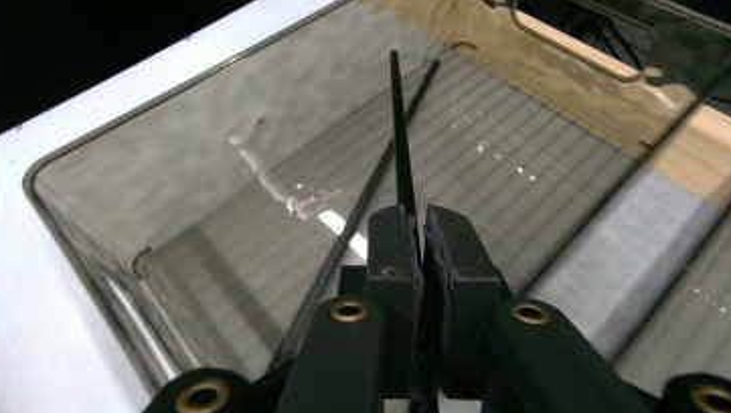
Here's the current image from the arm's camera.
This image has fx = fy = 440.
**Question:** Which one's nearer, the point at (470, 369) or the point at (329, 175)?
**Answer:** The point at (470, 369)

**Question:** Which one's nearer, the point at (148, 132) or the point at (501, 102)?
**Answer:** The point at (148, 132)

**Question:** Which one's nearer, the point at (590, 136) or the point at (703, 282)?
**Answer:** The point at (703, 282)

**Question:** The point at (511, 169) is how far from the camera?
**Answer:** About 24.5 centimetres

**Question:** Please give distance of the point at (148, 132) from the point at (511, 169).
**Answer:** About 18.3 centimetres

